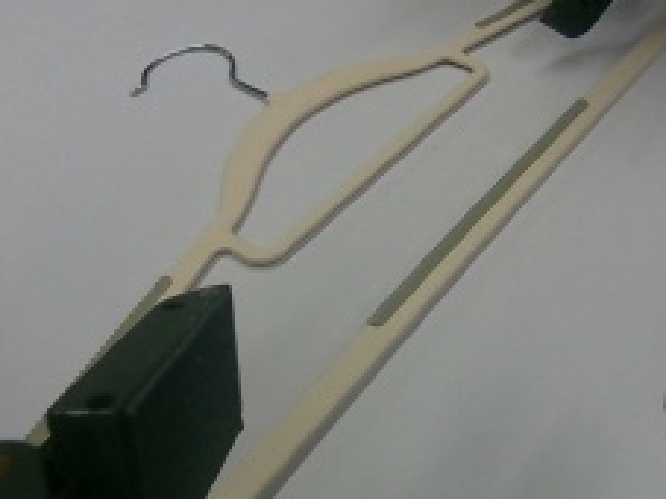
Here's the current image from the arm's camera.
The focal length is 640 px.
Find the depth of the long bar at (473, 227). ~9.4 inches
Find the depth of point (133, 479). ~2.7 inches
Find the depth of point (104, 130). ~12.4 inches
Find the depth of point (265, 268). ~9.5 inches
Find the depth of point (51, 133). ~12.5 inches
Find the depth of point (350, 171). ~10.7 inches
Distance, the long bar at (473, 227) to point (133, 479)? ~7.4 inches
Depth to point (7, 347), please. ~9.2 inches
